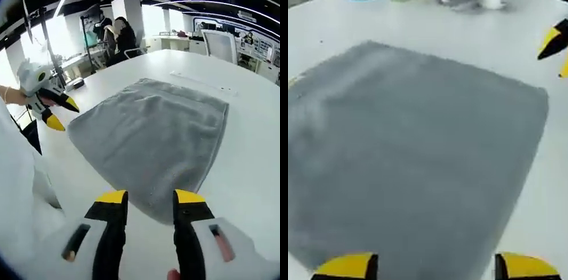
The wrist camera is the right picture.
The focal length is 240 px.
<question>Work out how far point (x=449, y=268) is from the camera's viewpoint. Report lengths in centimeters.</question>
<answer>About 15.5 centimeters</answer>
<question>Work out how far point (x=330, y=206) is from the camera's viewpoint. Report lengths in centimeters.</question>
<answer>About 18.4 centimeters</answer>
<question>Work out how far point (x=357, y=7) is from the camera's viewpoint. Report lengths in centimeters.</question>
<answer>About 69.2 centimeters</answer>
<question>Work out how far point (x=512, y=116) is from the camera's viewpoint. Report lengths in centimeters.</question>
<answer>About 28.1 centimeters</answer>
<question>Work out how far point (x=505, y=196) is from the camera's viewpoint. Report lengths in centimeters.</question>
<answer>About 20.1 centimeters</answer>
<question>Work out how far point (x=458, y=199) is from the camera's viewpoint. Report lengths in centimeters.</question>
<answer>About 19.7 centimeters</answer>
